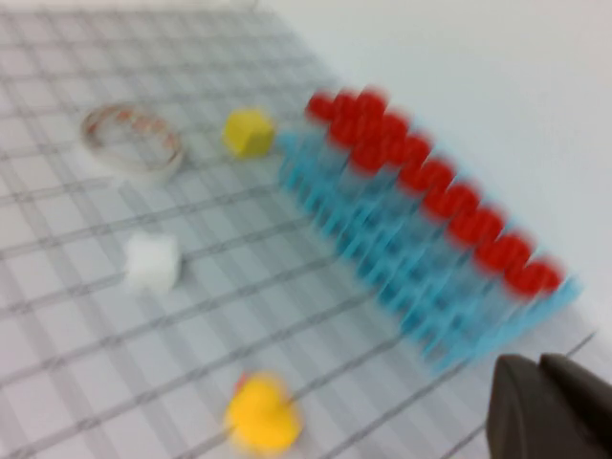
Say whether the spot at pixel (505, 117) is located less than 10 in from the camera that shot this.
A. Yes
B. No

B.

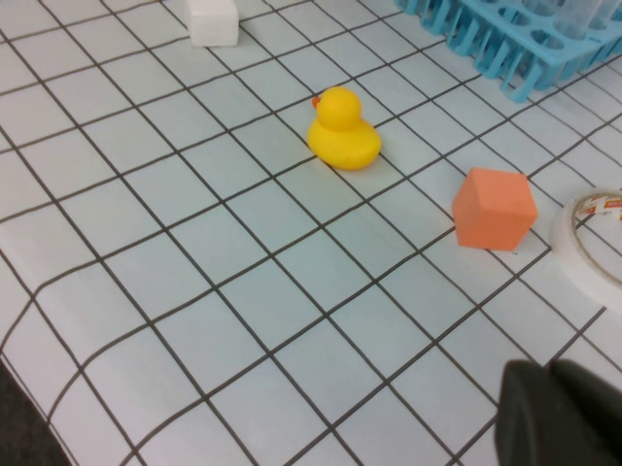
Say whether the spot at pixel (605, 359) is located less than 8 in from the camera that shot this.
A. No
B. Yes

A.

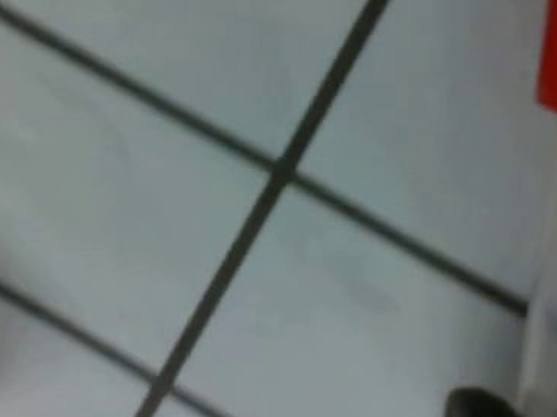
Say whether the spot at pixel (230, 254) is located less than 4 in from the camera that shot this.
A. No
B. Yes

A.

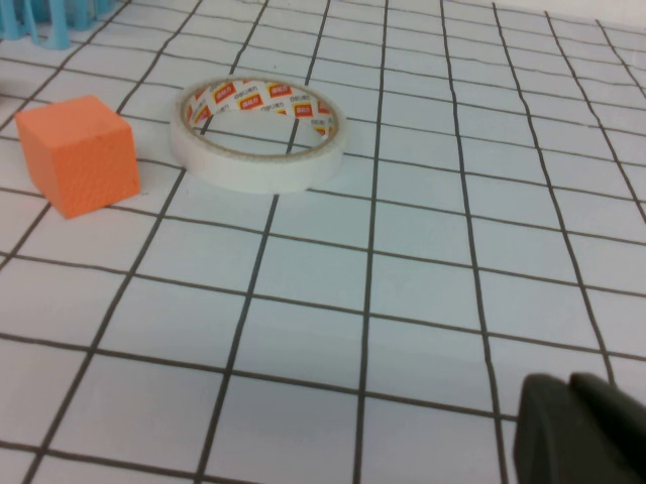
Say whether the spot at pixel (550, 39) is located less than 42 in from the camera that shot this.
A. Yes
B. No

A.

